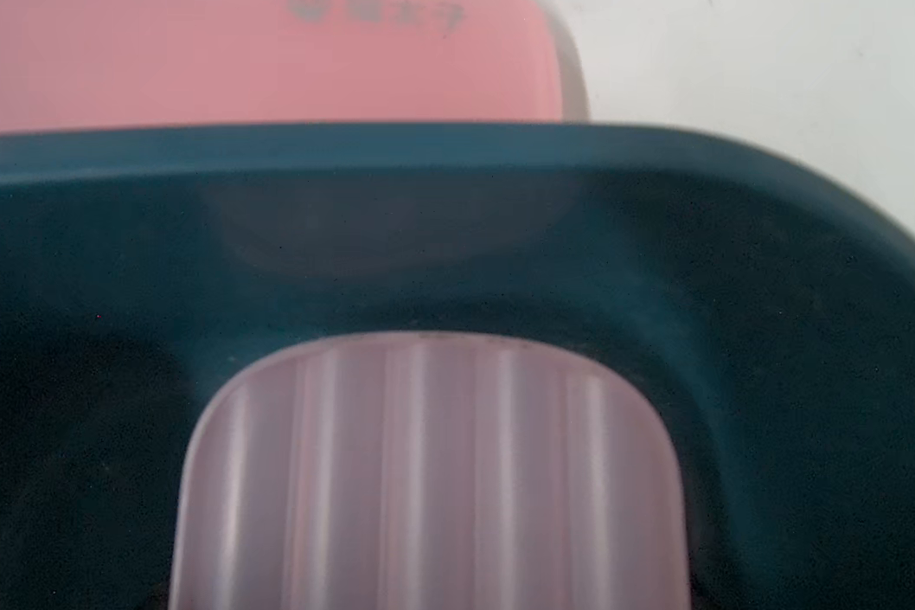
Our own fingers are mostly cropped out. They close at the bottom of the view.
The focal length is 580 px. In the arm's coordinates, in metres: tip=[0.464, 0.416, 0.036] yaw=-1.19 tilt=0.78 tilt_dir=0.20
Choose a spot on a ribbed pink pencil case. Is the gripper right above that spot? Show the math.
Ribbed pink pencil case: pixel (430, 549)
Where the gripper would land: (421, 604)
Gap right in the picture ≈ -0.004 m
Gap up in the picture ≈ 0.011 m
Picture right, in the arm's axes = (cos(yaw), sin(yaw)) = (cos(-1.19), sin(-1.19)) = (0.372, -0.928)
Picture up, in the arm's axes = (-sin(yaw), cos(yaw)) = (0.928, 0.372)
Move = gap right × picture right + gap up × picture up = -0.004 × (0.372, -0.928) + 0.011 × (0.928, 0.372) = (0.009, 0.008) m
New position = tip + move = (0.464, 0.416) + (0.009, 0.008) = (0.473, 0.424) m
Distance to move = √(0.009² + 0.008²) = 0.012 m
Lined up (within 0.02 m)? 0.012 < 0.02, so yes
